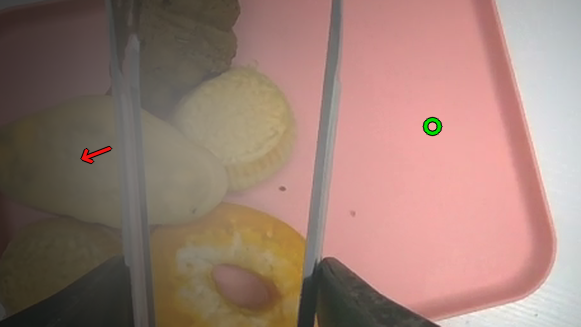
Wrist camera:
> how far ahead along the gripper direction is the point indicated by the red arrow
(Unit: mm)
84 millimetres
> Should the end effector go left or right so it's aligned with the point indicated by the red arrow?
left
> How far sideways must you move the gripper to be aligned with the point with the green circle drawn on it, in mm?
117 millimetres right
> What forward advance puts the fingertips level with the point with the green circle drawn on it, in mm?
139 millimetres
